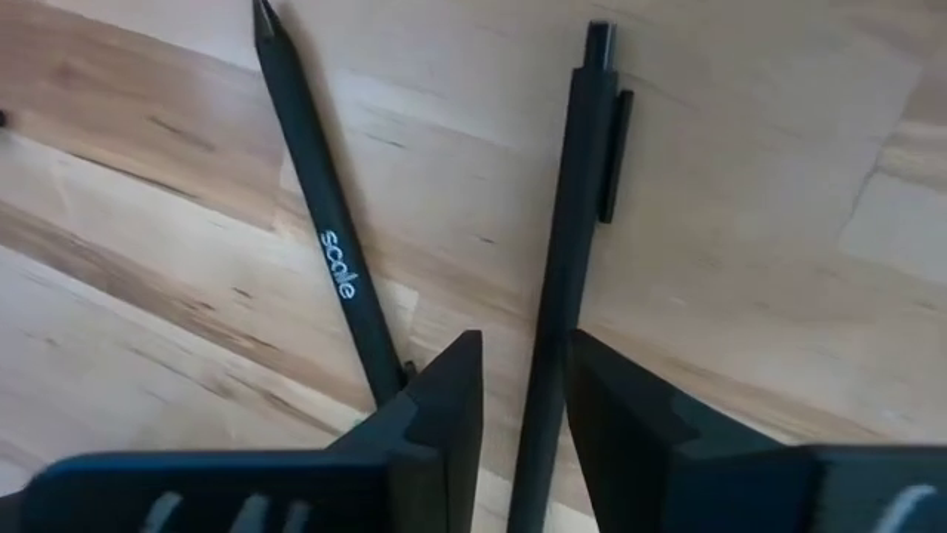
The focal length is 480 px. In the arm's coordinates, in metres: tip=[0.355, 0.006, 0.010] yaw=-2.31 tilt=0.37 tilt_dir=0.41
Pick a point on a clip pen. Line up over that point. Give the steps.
Clip pen: pixel (573, 222)
Where the gripper would land: (540, 330)
Offset right in the image: about 0.007 m
Offset up in the image: about 0.028 m
Image right, in the arm's axes = (cos(yaw), sin(yaw)) = (cos(-2.31), sin(-2.31)) = (-0.674, -0.739)
Image up, in the arm's axes = (-sin(yaw), cos(yaw)) = (0.739, -0.674)
Move = offset right * image right + offset up * image up = 0.007 * (-0.674, -0.739) + 0.028 * (0.739, -0.674) = (0.016, -0.024) m
Target = tip + move = (0.355, 0.006) + (0.016, -0.024) = (0.371, -0.018) m
Length of the move = sqrt(0.016^2 + (-0.024)^2) = 0.029 m
Already lined up (within 0.02 m)? 0.029 >= 0.02, so no
